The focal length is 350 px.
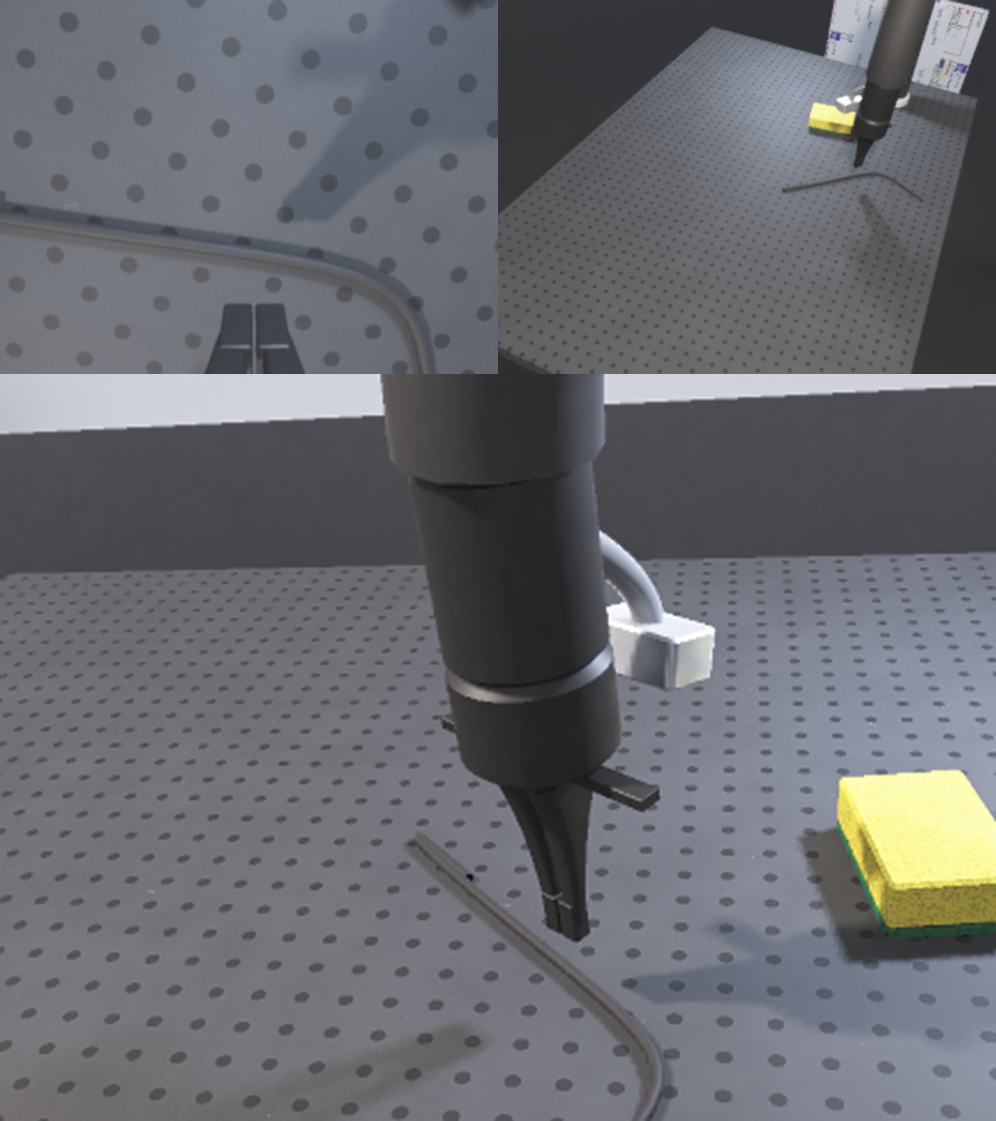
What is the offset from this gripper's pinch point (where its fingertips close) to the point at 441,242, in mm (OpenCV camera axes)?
(80, -18, 37)

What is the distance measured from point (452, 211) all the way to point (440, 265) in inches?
0.93

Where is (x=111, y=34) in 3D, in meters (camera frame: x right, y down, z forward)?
(-0.053, -0.059, 0.134)

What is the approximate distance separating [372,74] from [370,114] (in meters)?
0.015

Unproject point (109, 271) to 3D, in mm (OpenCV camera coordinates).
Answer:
(-60, 36, 149)

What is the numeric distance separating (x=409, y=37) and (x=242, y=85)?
0.067 m

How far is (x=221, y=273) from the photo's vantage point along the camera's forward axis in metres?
0.150

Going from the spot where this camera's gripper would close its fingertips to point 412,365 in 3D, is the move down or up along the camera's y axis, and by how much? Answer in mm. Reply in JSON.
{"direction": "down", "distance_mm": 39}

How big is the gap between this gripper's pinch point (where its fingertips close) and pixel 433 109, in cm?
10.6

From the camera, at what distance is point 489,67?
136 millimetres

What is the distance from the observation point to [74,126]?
0.458ft

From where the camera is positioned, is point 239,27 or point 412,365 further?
point 412,365

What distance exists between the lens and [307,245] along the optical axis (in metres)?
0.148

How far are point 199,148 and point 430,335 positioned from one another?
130mm

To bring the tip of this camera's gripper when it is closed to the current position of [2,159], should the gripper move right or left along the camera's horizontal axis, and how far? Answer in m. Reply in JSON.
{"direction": "left", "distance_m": 0.102}

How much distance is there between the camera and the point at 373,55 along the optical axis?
13.6 cm

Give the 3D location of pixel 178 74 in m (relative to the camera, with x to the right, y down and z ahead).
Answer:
(-0.028, -0.044, 0.137)

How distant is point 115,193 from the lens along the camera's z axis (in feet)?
0.473

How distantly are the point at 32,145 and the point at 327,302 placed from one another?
0.457 feet

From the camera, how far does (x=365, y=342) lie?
0.509 feet

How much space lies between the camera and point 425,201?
145 mm

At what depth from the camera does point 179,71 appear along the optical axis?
0.447 ft

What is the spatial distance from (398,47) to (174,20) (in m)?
0.087
